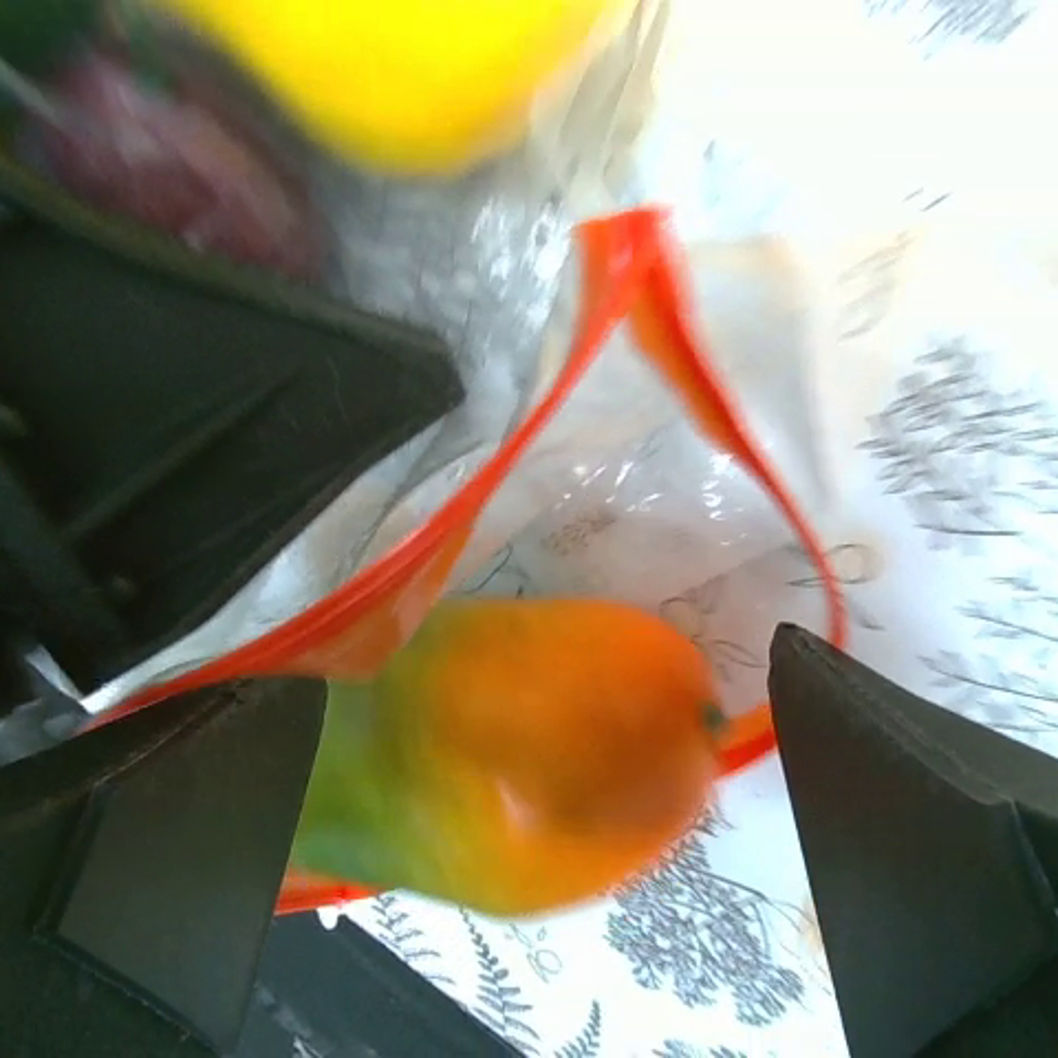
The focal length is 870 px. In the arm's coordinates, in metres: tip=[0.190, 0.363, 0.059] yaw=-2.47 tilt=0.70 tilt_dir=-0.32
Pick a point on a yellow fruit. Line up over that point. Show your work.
Yellow fruit: pixel (413, 87)
Spot straight below the gripper: (549, 647)
Gap right in the picture ≈ -0.019 m
Gap up in the picture ≈ 0.088 m
Picture right, in the arm's axes = (cos(yaw), sin(yaw)) = (cos(-2.47), sin(-2.47)) = (-0.783, -0.622)
Picture up, in the arm's axes = (-sin(yaw), cos(yaw)) = (0.622, -0.783)
Move = gap right × picture right + gap up × picture up = -0.019 × (-0.783, -0.622) + 0.088 × (0.622, -0.783) = (0.070, -0.057) m
Target = tip + move = (0.190, 0.363) + (0.070, -0.057) = (0.260, 0.306) m
Length of the move = √(0.070² + (-0.057)²) = 0.090 m
Lined up before the move (within 0.02 m)? 0.090 ≥ 0.02, so no
